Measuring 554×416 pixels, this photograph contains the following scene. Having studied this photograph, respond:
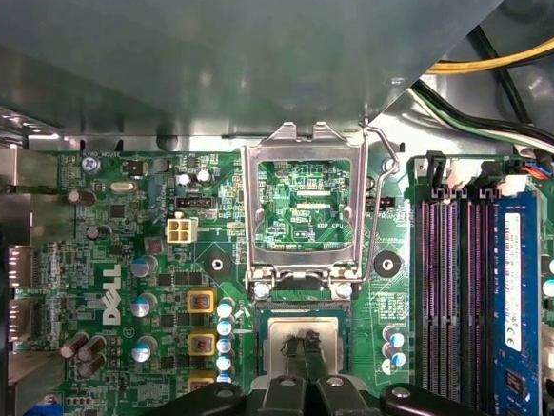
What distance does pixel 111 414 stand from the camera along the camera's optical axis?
16.5 cm

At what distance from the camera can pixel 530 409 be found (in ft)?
0.45

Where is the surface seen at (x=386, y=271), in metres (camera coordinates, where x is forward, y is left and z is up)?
(0.168, -0.049, -0.029)

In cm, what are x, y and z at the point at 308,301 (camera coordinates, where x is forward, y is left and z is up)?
(16.5, -1.4, -4.1)

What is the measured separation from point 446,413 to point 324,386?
1.27 inches

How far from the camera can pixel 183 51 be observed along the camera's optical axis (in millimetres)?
84

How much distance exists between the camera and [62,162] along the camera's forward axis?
0.17 m

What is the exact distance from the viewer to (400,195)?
0.17 metres

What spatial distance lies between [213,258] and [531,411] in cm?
13.7

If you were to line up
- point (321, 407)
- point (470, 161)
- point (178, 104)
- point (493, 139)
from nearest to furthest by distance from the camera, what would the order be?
point (321, 407), point (178, 104), point (470, 161), point (493, 139)

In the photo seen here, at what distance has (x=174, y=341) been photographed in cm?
16.5

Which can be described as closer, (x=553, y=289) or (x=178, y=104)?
(x=178, y=104)

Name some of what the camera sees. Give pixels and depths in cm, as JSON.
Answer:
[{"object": "cpu", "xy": [287, 328], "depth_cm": 15.6}, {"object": "green motherboard", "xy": [129, 251], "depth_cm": 16.7}]

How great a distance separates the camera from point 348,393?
0.329 feet

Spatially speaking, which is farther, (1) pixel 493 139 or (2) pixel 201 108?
(1) pixel 493 139

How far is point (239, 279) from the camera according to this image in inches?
6.57

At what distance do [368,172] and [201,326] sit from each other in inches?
3.97

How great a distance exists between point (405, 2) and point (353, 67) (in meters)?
0.03
